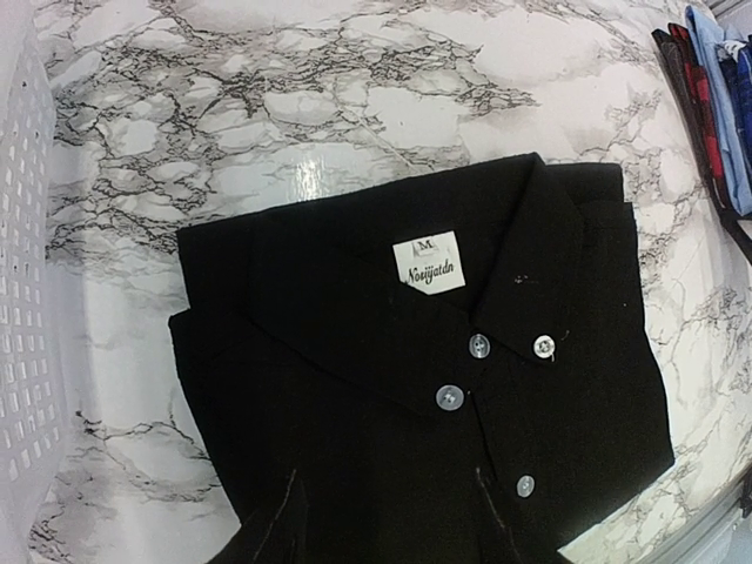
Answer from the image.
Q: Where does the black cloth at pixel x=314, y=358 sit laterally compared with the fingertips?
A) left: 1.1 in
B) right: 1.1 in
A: A
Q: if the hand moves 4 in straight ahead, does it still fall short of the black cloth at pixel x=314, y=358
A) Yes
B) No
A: B
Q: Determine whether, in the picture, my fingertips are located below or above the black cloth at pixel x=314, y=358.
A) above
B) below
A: B
